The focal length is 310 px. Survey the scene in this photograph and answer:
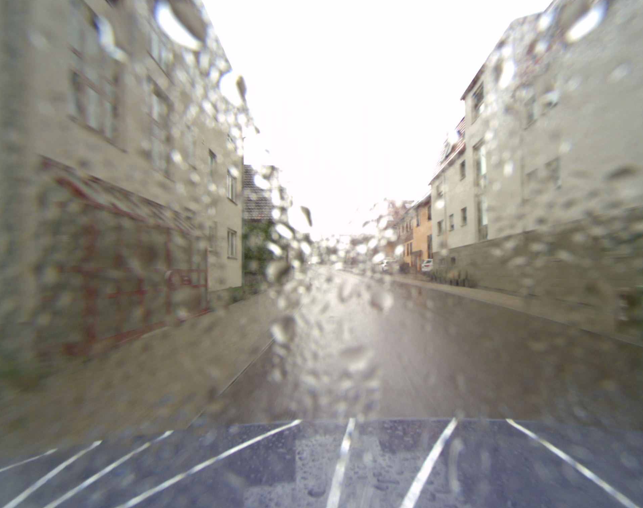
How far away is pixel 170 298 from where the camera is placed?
23.4ft

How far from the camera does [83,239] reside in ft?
15.7

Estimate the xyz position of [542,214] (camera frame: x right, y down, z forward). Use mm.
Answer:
(8124, -1446, 10399)

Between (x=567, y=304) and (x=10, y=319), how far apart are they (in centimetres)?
1302

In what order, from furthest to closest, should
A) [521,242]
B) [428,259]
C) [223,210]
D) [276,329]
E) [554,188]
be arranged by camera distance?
[428,259], [223,210], [521,242], [554,188], [276,329]

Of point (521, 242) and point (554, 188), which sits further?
point (521, 242)

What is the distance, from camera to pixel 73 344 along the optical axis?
4681mm

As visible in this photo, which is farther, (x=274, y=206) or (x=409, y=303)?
(x=274, y=206)

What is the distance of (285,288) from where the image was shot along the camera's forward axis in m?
19.0

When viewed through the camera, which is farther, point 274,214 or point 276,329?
point 274,214

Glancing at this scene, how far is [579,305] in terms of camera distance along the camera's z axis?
8.60m

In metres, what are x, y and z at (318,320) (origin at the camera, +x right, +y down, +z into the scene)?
(-0.01, 1.94, 8.93)

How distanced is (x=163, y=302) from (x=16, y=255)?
8.34ft

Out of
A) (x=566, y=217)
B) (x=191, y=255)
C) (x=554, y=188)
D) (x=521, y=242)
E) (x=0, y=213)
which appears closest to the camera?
(x=0, y=213)

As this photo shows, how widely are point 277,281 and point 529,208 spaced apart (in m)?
14.9

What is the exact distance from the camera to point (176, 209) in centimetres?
904

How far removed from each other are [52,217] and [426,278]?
2419 centimetres

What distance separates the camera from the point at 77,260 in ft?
15.6

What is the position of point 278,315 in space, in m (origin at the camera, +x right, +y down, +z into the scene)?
(-1.28, 1.96, 9.87)

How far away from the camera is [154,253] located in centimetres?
658

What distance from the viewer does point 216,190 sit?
1305cm

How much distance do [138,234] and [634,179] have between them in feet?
36.9

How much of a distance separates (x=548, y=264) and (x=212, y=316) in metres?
11.3
